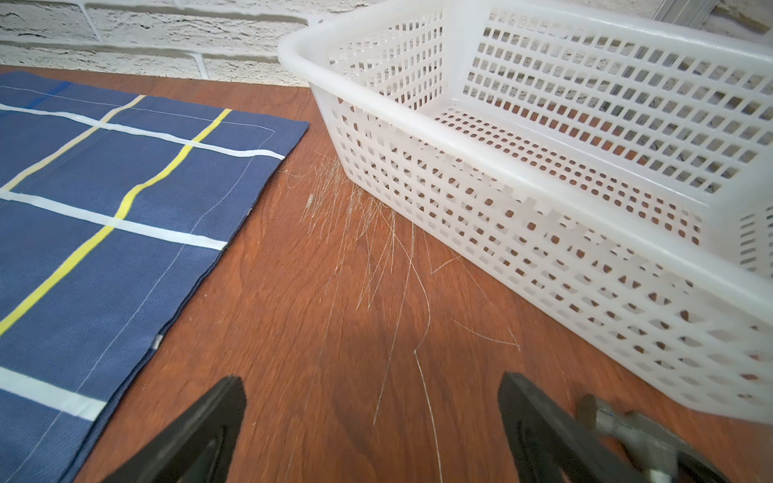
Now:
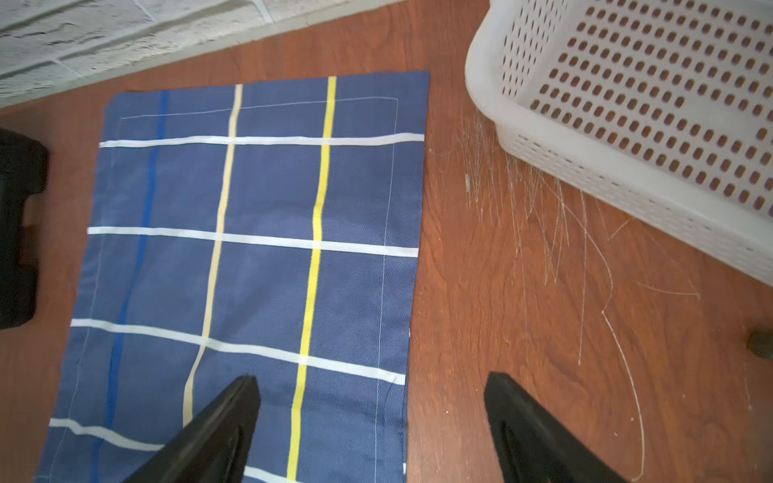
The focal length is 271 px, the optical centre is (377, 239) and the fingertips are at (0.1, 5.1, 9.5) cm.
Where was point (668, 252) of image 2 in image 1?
[488, 295]
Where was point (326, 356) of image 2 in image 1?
[6, 363]
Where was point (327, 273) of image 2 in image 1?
[101, 254]
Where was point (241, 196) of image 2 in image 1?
[66, 164]
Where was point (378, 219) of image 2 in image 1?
[200, 208]
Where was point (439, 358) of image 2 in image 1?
[182, 388]
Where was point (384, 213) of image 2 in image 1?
[210, 205]
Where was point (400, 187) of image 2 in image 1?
[240, 189]
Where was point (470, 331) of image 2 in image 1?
[244, 354]
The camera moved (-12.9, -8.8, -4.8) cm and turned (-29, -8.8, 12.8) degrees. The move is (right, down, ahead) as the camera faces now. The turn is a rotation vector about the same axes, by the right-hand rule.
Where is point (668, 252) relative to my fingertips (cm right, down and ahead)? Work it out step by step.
Same point in image 1: (488, 295)
Lens distortion: small
Corrected for the turn = (488, 295) rotated by (29, 8.8, -12.8) degrees = (543, 118)
Shift in y = 118 - 252 = -134 px
Pixels from centre = 118 - 239 = -121 px
Depth = (focal length * move down - pixels from centre * move ahead) / shift = (271 * (-8.8) - (-121) * (-4.8)) / (-134) = (-2384.8 - 580.8) / (-134) = -2965.6 / (-134) = 22.1 cm
Right of the camera = (x - centre x) * depth / focal length = (668 - 377) * 22.1 / 271 = 23.7 cm
Down from the camera = (y - centre y) * depth / focal length = (252 - 239) * 22.1 / 271 = 1.1 cm
From the fingertips = (right, down, depth) - fingertips = (23.7, 1.1, 22.1) - (0.1, 5.1, 9.5) = (23.6, -4.0, 12.6) cm
Between the fingers? no
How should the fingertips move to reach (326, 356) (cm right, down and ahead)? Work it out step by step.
Same point in image 1: (6, 363)
Lens distortion: small
Corrected for the turn = (6, 363) rotated by (29, 8.8, -12.8) degrees = (153, 265)
Shift in x = 153 - 326 = -173 px
Pixels from centre = 153 - 377 = -224 px
Depth = (focal length * move right - pixels from centre * move ahead) / shift = (271 * (-12.9) - (-224) * (-4.8)) / (-173) = (-3495.9 - 1075.2) / (-173) = -4571.1 / (-173) = 26.4 cm
Right of the camera ≈ -5.0 cm
Down from the camera ≈ 10.6 cm
From the fingertips = (right, down, depth) - fingertips = (-5.0, 10.6, 26.4) - (0.1, 5.1, 9.5) = (-5.1, 5.5, 16.9) cm
Between the fingers? no
